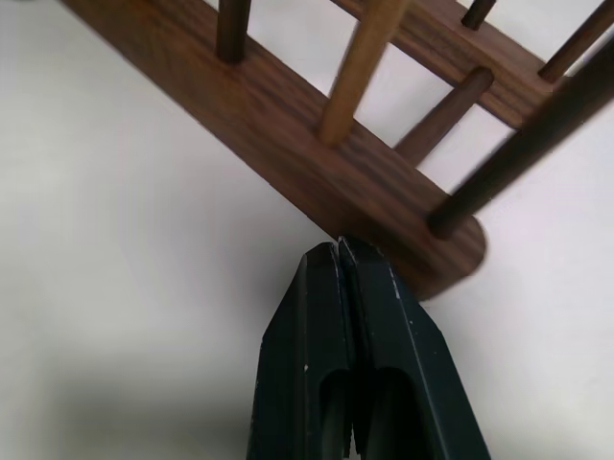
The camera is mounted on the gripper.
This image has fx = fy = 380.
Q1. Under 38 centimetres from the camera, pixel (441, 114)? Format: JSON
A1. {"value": true}

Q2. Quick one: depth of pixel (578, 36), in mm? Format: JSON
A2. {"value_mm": 149}

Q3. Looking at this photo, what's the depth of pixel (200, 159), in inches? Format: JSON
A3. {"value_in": 4.6}

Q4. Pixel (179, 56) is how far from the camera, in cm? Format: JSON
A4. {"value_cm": 10.9}

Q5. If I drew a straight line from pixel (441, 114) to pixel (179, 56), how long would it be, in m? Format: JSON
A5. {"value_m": 0.102}

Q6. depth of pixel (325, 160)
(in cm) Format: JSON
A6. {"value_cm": 10.0}

